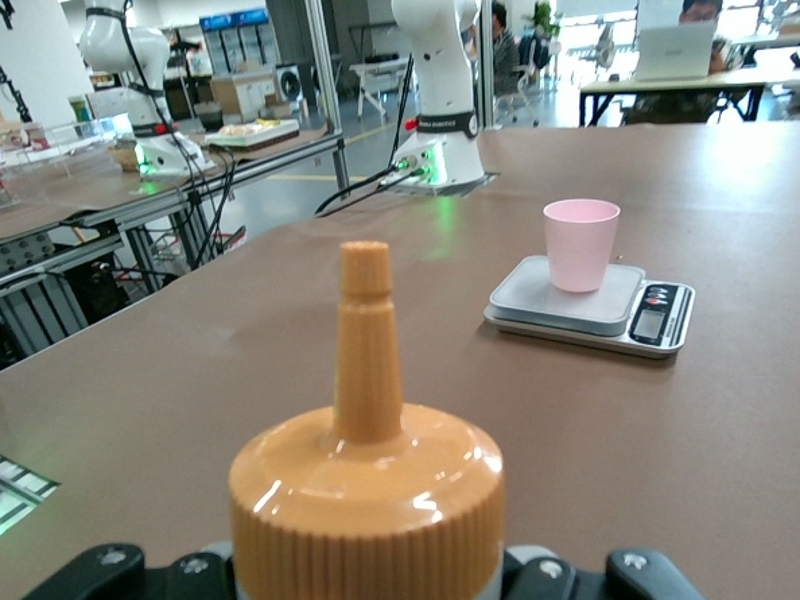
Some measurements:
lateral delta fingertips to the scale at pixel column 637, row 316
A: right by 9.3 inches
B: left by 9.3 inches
A
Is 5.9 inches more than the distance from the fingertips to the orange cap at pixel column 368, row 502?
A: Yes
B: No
A
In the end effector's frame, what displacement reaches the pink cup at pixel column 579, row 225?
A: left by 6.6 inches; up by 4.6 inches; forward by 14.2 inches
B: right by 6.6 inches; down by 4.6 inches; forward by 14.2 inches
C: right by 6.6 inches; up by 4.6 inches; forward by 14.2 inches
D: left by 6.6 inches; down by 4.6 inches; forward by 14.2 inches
C
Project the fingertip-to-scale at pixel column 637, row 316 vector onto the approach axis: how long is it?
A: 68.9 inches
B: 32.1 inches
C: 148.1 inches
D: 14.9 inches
D
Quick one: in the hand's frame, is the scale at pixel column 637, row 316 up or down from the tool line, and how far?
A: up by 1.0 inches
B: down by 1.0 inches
A
